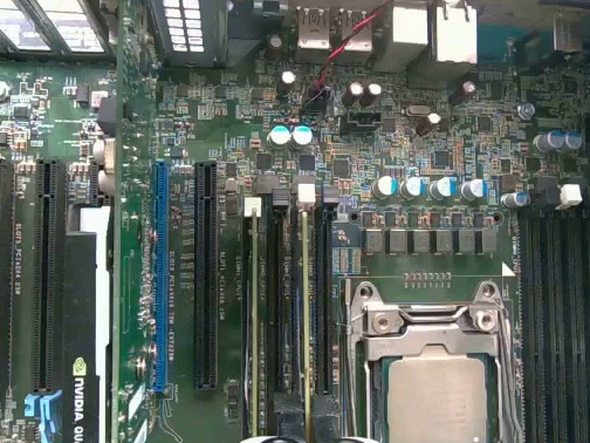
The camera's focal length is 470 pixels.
Q: Is the surface at (27, 193) more than 30 centimeters from where the picture was taken?
A: No
Q: From this vantage point, how far off is the CPU socket at (439, 390)? A rough figure will do.
A: The distance from the camera to the CPU socket at (439, 390) is 19 centimeters.
Q: What's the range from the camera to the surface at (393, 275)? A rough figure will do.
A: The surface at (393, 275) has a depth from the camera of 20 centimeters.
Q: The surface at (372, 351) is how far from the camera? A rough figure will do.
A: The surface at (372, 351) appears at a camera distance of 19 centimeters.
Q: Please identify which of the surface at (448, 121) and the surface at (61, 202) is nearest the camera.
A: Looking at the surface at (448, 121) and the surface at (61, 202), the camera sits closer to the surface at (61, 202).
